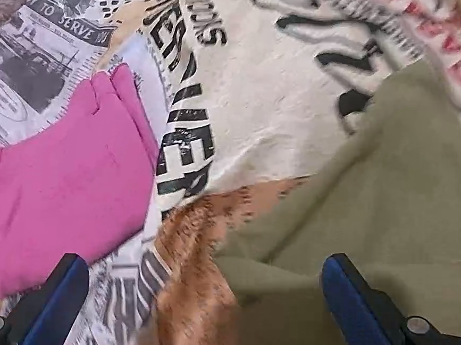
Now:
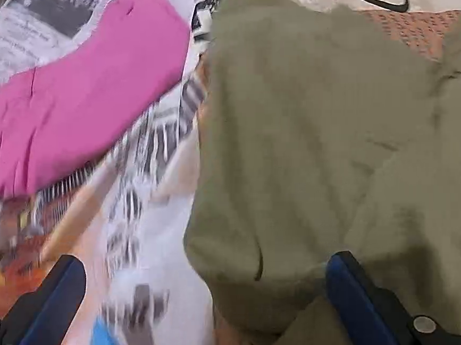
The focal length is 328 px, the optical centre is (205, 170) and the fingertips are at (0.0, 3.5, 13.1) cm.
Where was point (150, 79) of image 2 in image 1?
[112, 212]
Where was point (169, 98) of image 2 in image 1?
[129, 251]
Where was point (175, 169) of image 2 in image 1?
out of view
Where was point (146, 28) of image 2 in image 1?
[111, 138]
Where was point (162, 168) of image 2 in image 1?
[120, 324]
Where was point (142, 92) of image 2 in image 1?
[104, 223]
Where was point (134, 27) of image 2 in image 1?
[99, 135]
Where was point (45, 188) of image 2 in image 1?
[11, 294]
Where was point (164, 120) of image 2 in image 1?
[122, 273]
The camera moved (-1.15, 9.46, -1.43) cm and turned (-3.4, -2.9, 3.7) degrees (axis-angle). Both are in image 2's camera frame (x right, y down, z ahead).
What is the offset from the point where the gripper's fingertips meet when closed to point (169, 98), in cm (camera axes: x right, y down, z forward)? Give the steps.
In image 1: (129, 251)
Lens distortion: small
With the camera's turn undone = (129, 251) rotated by (3.4, 2.9, -3.7) degrees = (152, 234)
Disparity in y = 234 - 98 = 136 px
Pixels from centre = 234 - 170 = 64 px
Depth = (focal length · move down - pixels from centre · move ahead) / disparity = (328 · 9.46 - 64 · (-1.43)) / 136 = (3102.88 - (-91.52)) / 136 = 3194.4 / 136 = 23.5 cm
Right of the camera = (x - centre x) · depth / focal length = (169 - 205) · 23.5 / 328 = -2.6 cm
Down from the camera = (y - centre y) · depth / focal length = (98 - 170) · 23.5 / 328 = -5.2 cm
From the fingertips = (right, down, depth) - fingertips = (-2.6, -5.2, 23.5) - (0.0, 3.5, 13.1) = (-2.6, -8.7, 10.4) cm
Would the fingertips close on that exact spot? no
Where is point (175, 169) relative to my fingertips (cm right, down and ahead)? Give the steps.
In image 1: out of view, so can't triangulate
Estimated depth ≈ 19.3 cm
Right of the camera = (x - centre x) · depth / focal length = (175 - 205) · 19.3 / 328 = -1.8 cm
Down from the camera = (y - centre y) · depth / focal length = (169 - 170) · 19.3 / 328 = -0.1 cm
From the fingertips = (right, down, depth) - fingertips = (-1.8, -0.1, 19.3) - (0.0, 3.5, 13.1) = (-1.8, -3.6, 6.2) cm
Would the fingertips close on that exact spot? no
